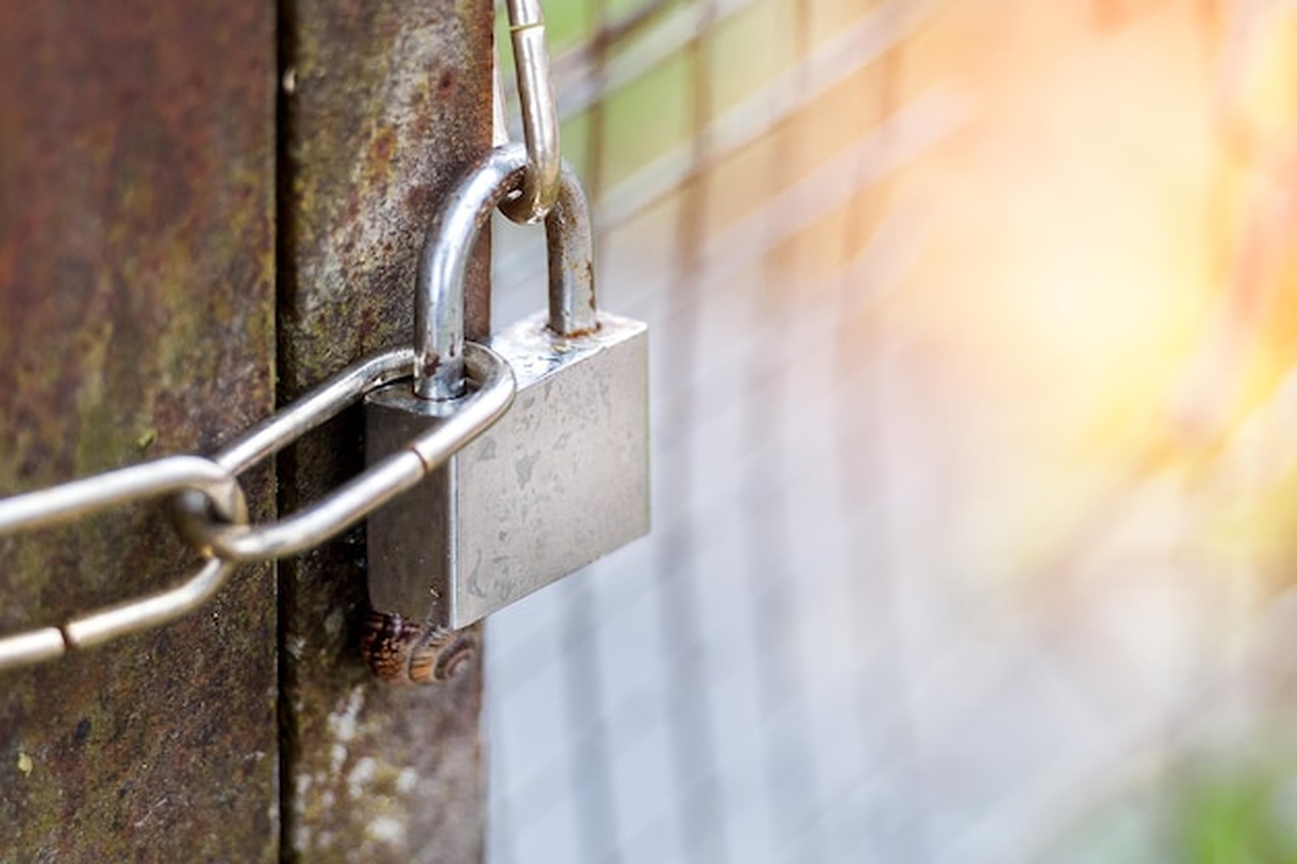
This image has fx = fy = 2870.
(1) distance camera the chain loop around post at [359, 485]
Use centimetres.
Solution: 41.9cm.
(2) From the camera, how far is the surface at [187, 680] (centimetres)?
Solution: 45.6cm.
(3) How much distance separates the camera from the padlock shackle (centimetres)?
Solution: 45.2cm.
(4) what is distance between the padlock shackle at [460, 247] and the padlock at [535, 448]
Use centimetres.
Solution: 4.2cm.
(5) Find the depth of the surface at [50, 413]. Use centimetres.
Solution: 41.7cm.
